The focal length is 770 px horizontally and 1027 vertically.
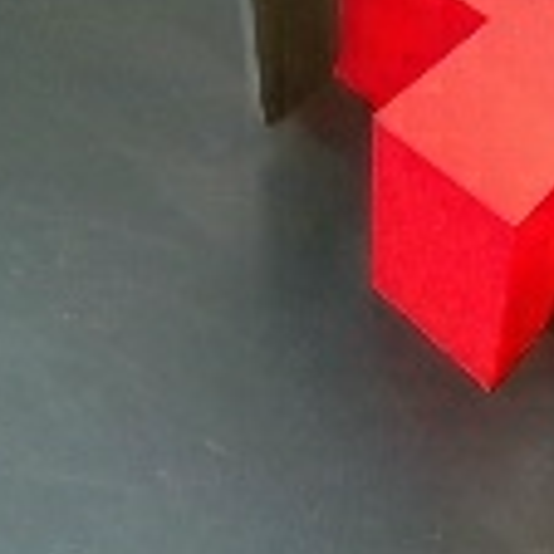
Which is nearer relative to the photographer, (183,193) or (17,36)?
(183,193)

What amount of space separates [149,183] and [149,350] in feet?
0.119

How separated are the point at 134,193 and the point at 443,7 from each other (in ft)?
0.233

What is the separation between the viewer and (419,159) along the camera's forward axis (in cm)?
12.6

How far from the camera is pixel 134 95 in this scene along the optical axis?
19.1 centimetres

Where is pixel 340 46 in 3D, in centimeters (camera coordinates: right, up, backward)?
(1.5, 4.0, -18.4)

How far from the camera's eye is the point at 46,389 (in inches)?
5.67

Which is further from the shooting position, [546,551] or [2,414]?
[2,414]

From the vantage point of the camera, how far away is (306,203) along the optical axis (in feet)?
0.547

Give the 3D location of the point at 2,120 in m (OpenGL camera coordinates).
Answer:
(-0.062, 0.026, -0.189)

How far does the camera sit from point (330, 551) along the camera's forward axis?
12.1 cm

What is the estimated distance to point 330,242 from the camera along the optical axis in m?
0.160

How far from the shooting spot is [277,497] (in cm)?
12.7

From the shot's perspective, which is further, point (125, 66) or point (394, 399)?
point (125, 66)

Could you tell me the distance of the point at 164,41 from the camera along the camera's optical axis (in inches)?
8.01

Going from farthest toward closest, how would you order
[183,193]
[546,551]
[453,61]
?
[183,193] > [453,61] > [546,551]

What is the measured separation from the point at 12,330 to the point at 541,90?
103 millimetres

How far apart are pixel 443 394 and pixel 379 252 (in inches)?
0.93

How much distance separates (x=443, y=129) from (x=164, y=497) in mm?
65

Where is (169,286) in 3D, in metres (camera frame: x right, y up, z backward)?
(-0.021, -0.002, -0.156)

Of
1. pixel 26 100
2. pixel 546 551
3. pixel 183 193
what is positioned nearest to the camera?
pixel 546 551

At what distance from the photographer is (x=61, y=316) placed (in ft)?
0.504

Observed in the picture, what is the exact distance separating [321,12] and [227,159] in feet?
0.103
